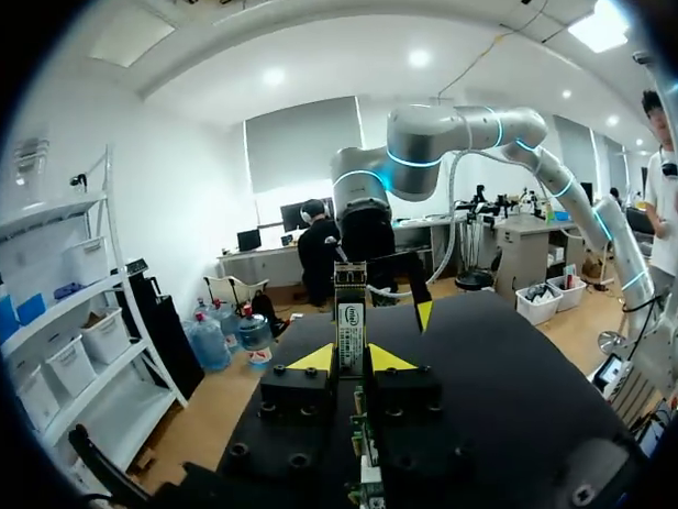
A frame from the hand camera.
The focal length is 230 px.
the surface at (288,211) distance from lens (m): 2.8
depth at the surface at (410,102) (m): 2.6
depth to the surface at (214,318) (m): 1.7
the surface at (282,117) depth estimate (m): 2.8
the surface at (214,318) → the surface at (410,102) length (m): 3.4
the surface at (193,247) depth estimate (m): 2.2
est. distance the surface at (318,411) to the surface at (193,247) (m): 2.7
